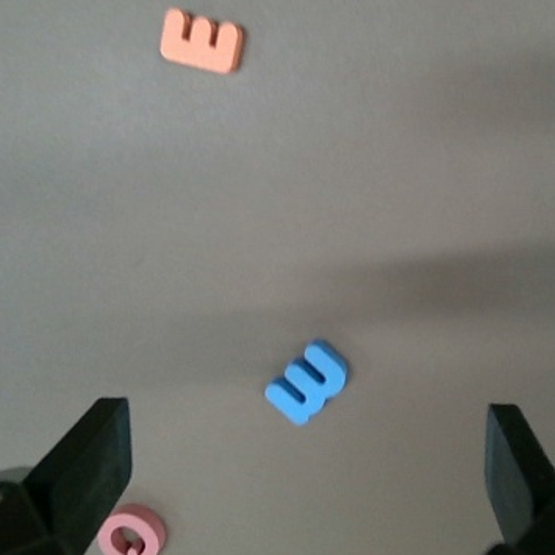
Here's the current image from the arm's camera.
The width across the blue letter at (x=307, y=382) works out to 2.4 cm.
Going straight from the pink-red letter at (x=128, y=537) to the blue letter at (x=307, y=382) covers 13.8 cm.
